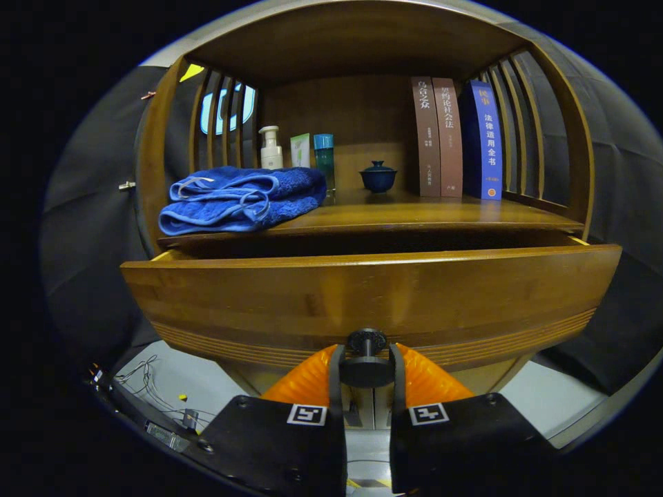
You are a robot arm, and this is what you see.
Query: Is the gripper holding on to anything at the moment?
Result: It doesn't appear to be holding anything.
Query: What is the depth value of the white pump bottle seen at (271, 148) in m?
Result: 0.399
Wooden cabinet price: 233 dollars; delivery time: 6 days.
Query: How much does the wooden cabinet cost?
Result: 233 dollars
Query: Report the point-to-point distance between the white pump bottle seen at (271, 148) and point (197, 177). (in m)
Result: 0.218
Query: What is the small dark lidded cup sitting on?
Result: It is sitting on the wooden shelf above the drawer.
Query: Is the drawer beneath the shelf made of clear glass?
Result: No, the drawer has a brown wooden front.
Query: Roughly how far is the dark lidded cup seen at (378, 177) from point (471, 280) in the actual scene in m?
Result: 0.309
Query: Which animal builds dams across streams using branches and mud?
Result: Beavers build dams out of branches and mud.
